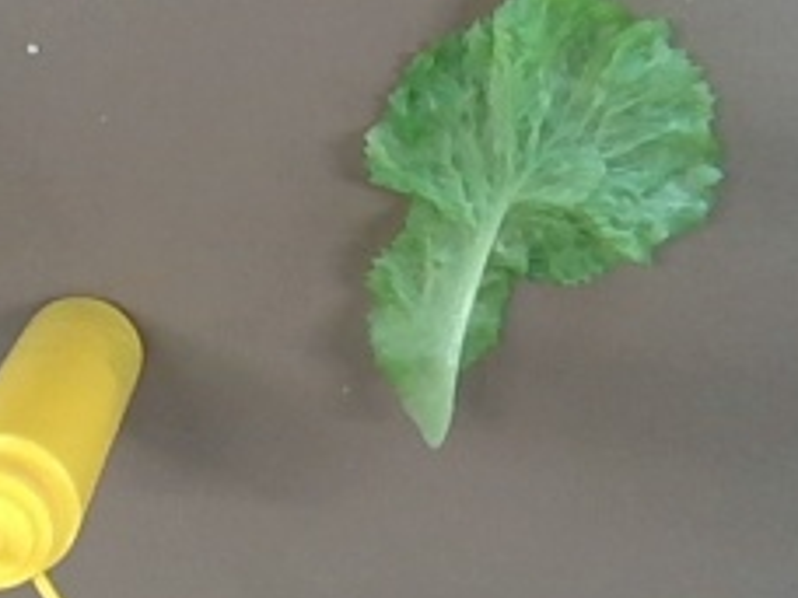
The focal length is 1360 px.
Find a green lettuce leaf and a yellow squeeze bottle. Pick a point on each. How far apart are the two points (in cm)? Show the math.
Green lettuce leaf: at (547, 138), depth ≈ 47.8 cm
Yellow squeeze bottle: at (12, 480), depth ≈ 38.5 cm
Offset across the image ≈ 20.1 cm
Depth offset = 47.8 - 38.5 = 9.3 cm
Distance = √(offset across the image² + depth offset²) = √(20.1² + 9.3²) = 22.1 cm
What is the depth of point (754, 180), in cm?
49.6
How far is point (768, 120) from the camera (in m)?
0.489
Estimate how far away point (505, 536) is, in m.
0.541
